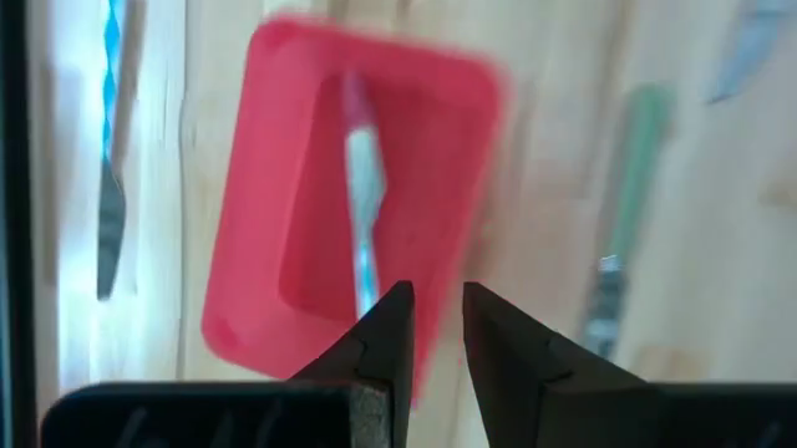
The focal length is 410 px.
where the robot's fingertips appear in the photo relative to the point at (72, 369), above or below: above
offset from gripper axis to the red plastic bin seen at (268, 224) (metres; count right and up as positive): -0.100, -0.035
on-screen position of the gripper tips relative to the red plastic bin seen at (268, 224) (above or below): below
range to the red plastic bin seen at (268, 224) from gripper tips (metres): 0.190
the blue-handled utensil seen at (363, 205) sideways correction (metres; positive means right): -0.034
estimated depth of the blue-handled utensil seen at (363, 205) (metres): 0.242
